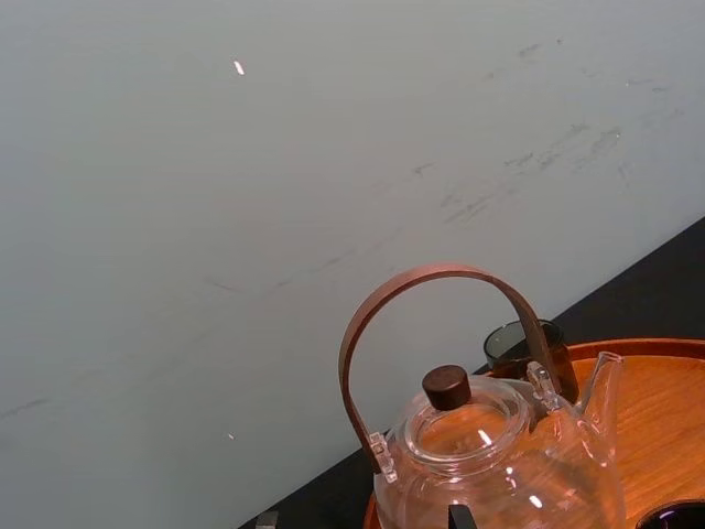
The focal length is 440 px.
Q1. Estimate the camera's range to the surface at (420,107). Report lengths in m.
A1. 0.411 metres

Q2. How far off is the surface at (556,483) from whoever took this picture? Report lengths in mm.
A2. 205 millimetres

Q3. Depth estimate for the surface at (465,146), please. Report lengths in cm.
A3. 43.4 centimetres

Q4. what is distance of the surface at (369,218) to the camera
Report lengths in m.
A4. 0.419 metres

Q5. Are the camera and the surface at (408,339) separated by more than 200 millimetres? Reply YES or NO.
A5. YES

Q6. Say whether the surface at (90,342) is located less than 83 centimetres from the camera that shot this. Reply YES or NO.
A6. YES

